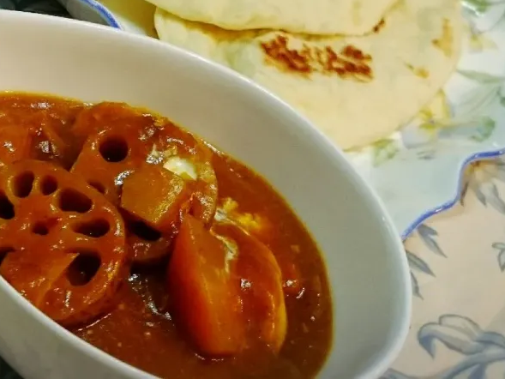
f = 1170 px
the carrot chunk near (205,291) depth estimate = 33.2 cm.
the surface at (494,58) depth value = 55.5 cm.
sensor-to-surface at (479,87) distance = 53.2 cm.
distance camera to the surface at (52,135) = 37.5 cm.
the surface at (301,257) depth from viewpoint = 37.3 cm.
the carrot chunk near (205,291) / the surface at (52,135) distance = 7.8 cm.
